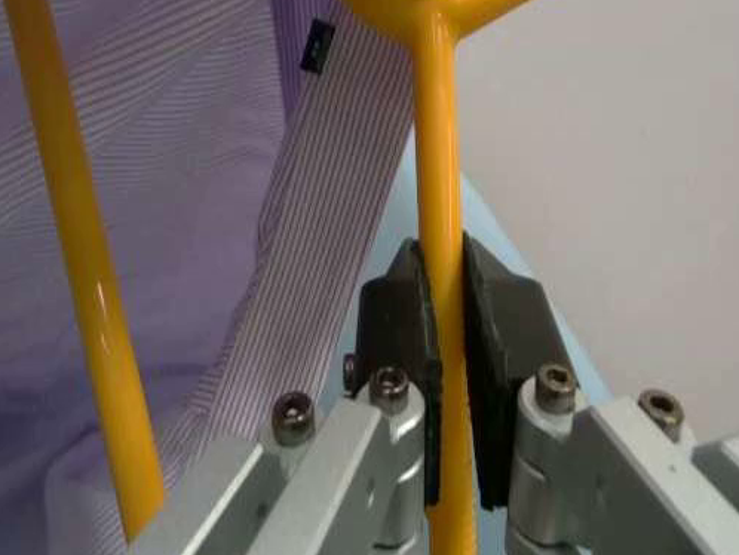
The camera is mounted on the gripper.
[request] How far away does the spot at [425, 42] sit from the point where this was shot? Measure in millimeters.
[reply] That's 125 millimeters.
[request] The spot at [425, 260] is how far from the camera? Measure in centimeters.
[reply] Approximately 12.3 centimeters.
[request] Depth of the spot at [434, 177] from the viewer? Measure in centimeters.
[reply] The depth is 12.5 centimeters.
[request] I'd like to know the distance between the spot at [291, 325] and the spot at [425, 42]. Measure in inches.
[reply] 3.1 inches
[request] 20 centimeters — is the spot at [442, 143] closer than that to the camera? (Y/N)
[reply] Y.
